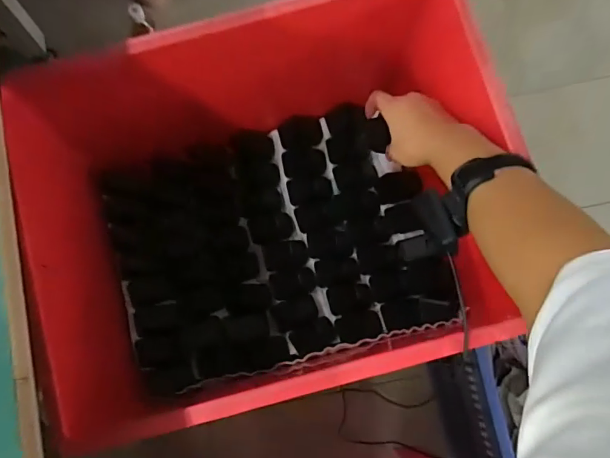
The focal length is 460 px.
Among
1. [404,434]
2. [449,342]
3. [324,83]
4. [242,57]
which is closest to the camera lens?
[449,342]

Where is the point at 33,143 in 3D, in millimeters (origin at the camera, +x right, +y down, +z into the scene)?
(-326, -100, 537)

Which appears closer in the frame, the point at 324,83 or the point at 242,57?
the point at 242,57

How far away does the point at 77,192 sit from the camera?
61.8 cm

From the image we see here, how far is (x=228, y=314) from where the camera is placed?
27.05 inches

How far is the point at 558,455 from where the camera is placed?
0.237 m

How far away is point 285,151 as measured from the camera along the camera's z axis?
0.759 meters

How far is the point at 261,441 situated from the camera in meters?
0.921

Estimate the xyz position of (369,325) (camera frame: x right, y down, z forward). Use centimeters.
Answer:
(9.4, 14.8, 68.6)

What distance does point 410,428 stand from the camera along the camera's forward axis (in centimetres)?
89.3

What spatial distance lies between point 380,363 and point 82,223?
45.0cm

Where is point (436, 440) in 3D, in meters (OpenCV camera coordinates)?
(0.250, 0.409, 0.863)

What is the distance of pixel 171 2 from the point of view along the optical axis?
3.929 feet

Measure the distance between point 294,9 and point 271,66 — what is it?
118 millimetres

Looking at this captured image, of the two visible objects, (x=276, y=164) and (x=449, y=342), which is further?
(x=276, y=164)

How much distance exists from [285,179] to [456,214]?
13.61 inches

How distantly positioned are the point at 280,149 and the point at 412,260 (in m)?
0.271

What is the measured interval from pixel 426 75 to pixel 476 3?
75.5cm

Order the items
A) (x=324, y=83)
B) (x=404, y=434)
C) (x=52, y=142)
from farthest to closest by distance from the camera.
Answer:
(x=404, y=434) → (x=324, y=83) → (x=52, y=142)

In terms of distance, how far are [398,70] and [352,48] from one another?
3.39 inches

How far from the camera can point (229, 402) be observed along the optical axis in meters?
0.436

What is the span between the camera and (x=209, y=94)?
0.664m

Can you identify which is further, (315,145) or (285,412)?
(285,412)
